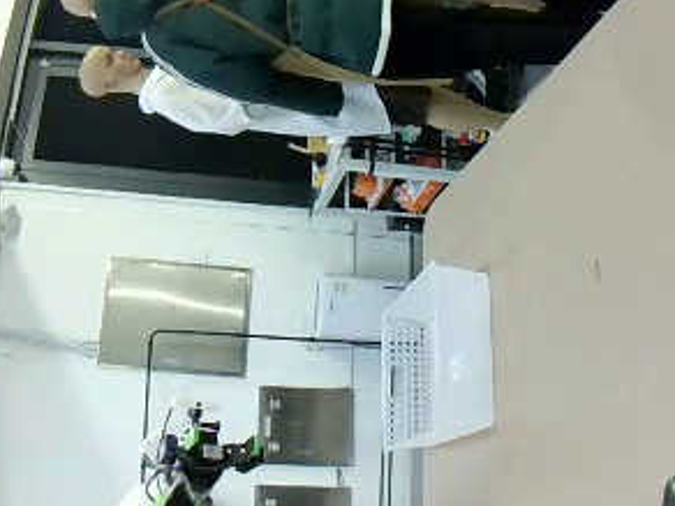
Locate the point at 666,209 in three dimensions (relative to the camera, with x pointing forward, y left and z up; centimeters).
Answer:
(61.9, -25.7, 3.4)

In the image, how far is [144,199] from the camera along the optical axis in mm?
4500

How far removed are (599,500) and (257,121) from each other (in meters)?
2.007

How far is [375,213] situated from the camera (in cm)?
465.8

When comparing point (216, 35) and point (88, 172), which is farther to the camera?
point (88, 172)

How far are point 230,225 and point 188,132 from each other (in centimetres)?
58.0

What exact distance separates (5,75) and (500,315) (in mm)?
3947

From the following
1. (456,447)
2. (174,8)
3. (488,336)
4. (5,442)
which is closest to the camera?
(488,336)

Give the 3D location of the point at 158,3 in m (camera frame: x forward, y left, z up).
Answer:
(2.069, 0.471, 0.640)

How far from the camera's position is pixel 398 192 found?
3621mm

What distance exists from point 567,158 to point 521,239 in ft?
0.446

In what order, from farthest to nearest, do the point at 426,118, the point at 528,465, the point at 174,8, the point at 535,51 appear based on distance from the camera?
the point at 426,118
the point at 535,51
the point at 174,8
the point at 528,465

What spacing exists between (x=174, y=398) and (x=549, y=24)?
9.238 feet

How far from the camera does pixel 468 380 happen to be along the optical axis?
3.372ft

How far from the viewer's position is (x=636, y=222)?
670 mm

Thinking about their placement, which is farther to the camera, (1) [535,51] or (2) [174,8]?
(1) [535,51]

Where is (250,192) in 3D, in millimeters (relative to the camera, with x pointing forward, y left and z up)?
(4580, 479, 328)

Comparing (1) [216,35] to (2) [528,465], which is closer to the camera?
(2) [528,465]

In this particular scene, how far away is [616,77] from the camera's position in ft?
2.361

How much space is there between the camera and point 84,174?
14.676ft

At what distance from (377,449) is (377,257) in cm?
104.8

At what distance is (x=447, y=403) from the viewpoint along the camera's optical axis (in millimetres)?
1078

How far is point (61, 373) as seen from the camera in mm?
4176
